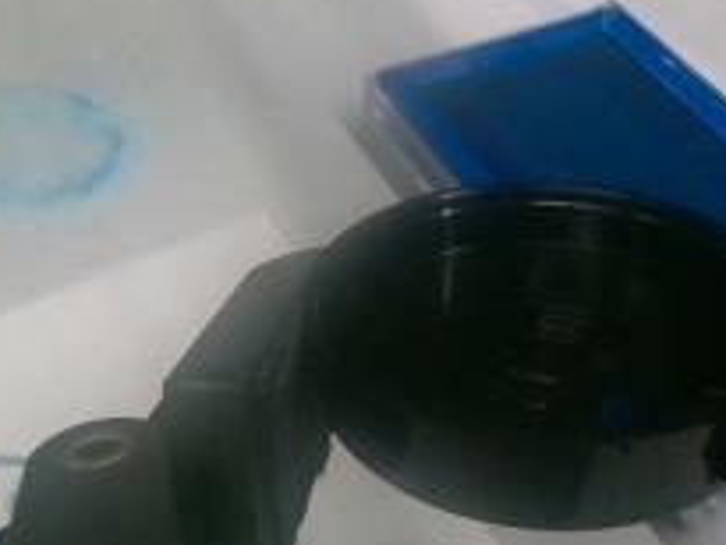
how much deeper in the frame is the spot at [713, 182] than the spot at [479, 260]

0.078 metres.

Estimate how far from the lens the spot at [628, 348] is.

0.096 metres.

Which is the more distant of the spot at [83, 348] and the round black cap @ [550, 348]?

The spot at [83, 348].

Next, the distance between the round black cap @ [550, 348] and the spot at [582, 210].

0.022 metres.

